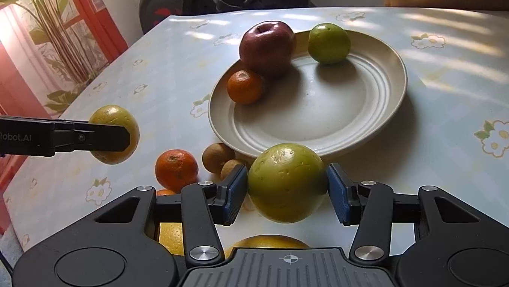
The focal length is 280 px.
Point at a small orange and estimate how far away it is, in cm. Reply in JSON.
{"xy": [244, 85], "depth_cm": 28.4}
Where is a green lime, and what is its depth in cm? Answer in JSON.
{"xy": [328, 39], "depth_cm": 29.3}
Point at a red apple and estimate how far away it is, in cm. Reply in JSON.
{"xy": [267, 44], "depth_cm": 28.6}
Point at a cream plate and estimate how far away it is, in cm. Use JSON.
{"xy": [328, 109], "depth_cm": 26.5}
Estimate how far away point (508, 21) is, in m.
0.312
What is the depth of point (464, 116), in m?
0.220
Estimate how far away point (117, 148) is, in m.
0.173
